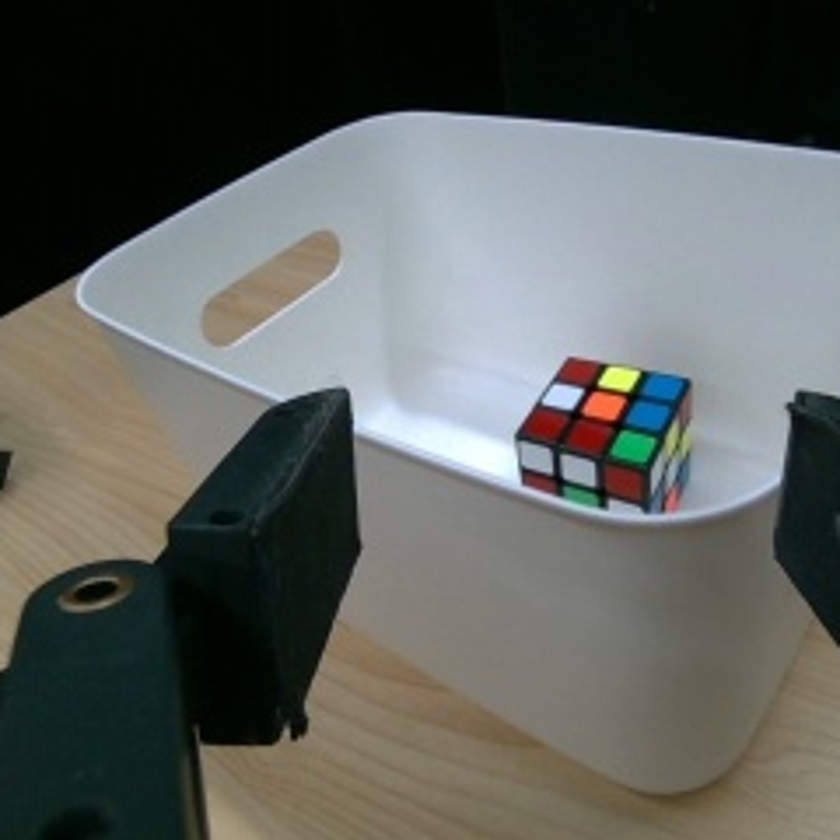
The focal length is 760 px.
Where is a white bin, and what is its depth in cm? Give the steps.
Pixel: (701, 257)
Endpoints: (378, 638), (559, 123)
Size in the image = sqrt((559 - 378)**2 + (638 - 123)**2) = 546 px
Actual size ~ 21.9 cm
Distance from the camera = focal length * actual size / size in the image = 760 * 21.9 / 546 = 30.5 cm
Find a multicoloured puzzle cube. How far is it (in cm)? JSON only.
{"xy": [603, 432], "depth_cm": 29.9}
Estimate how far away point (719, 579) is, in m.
0.162
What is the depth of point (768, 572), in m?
0.174
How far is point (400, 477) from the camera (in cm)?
18.5
